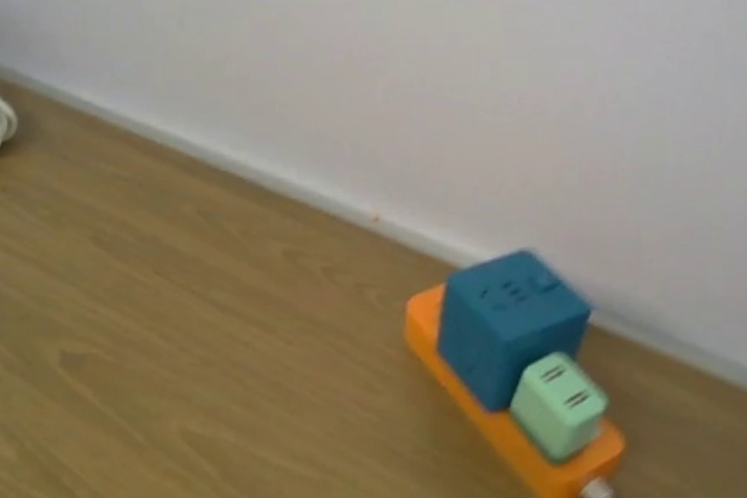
Input: Would the cube at x=509, y=310 be too wide to fit between fingers spread 4 cm apart?
Output: Yep
Input: Identify the direction, left or right, in which the cube at x=509, y=310 must move to be horizontally centred in the picture.
Output: Left
